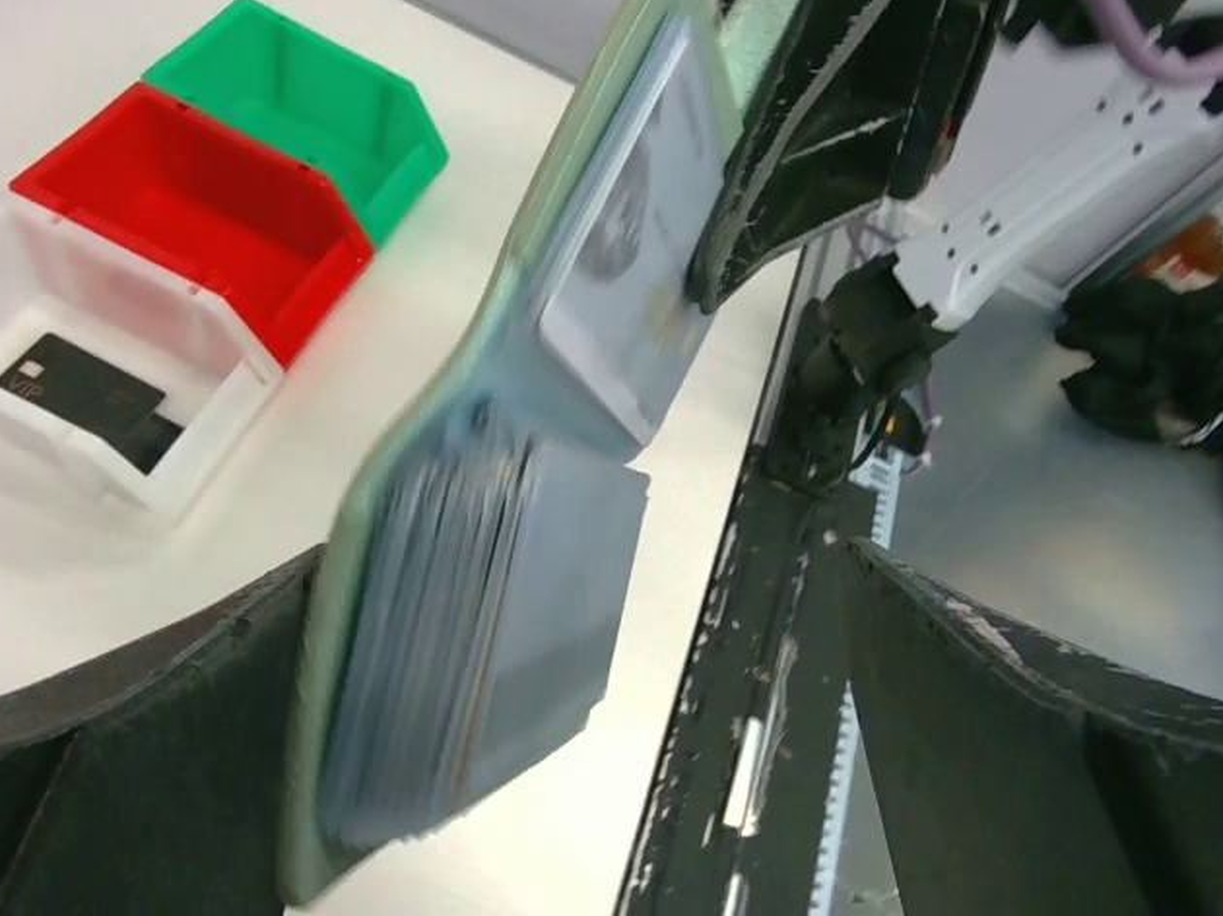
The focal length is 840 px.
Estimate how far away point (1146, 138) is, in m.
0.479
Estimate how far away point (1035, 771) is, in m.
0.080
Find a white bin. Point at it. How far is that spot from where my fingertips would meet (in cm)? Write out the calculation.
Where the fingertips would meet: at (592, 558), depth ≈ 14.9 cm
White bin: at (26, 276), depth ≈ 52.7 cm
Forward = object depth − fingertip depth = 52.7 − 14.9 = 37.8 cm
Right of the fingertips ≈ -36.4 cm
Down from the fingertips ≈ -13.0 cm
Total distance = √(forward² + right² + down²) = √(37.8² + (-36.4)² + (-13.0)²) = 54.1 cm
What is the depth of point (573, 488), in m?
0.154
